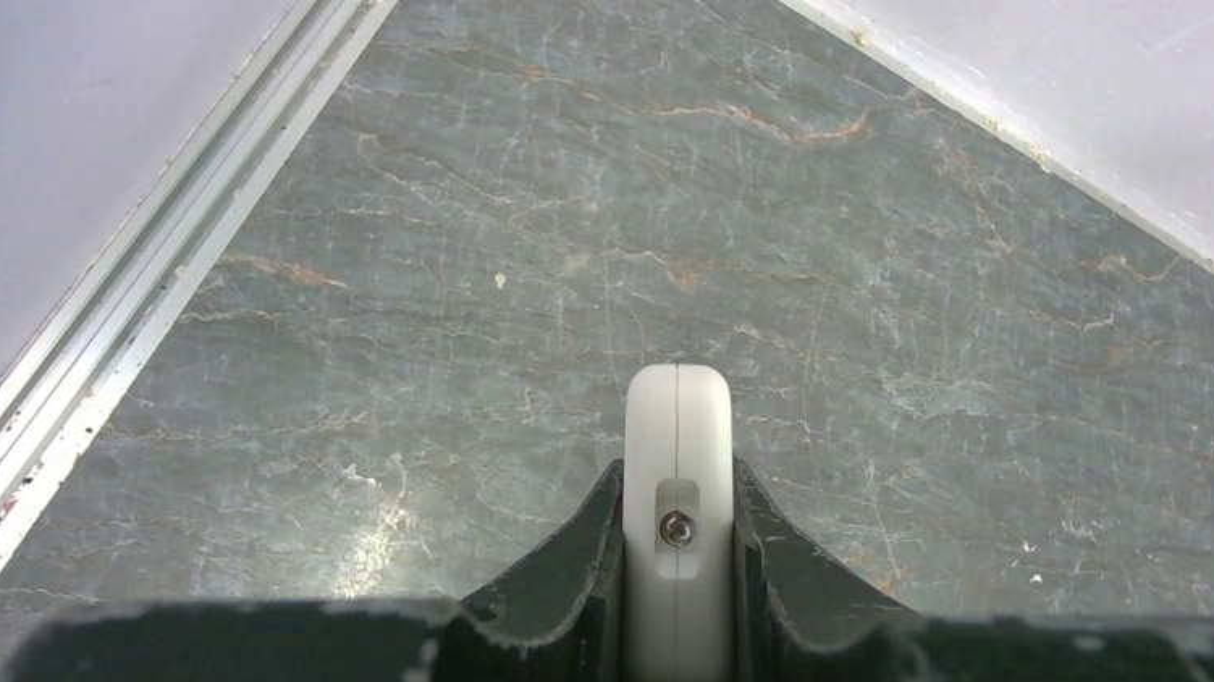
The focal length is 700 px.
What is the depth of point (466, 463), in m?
0.426
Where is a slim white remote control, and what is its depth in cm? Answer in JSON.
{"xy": [678, 469], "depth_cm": 10.9}
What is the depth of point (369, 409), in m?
0.416
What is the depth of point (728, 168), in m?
0.524
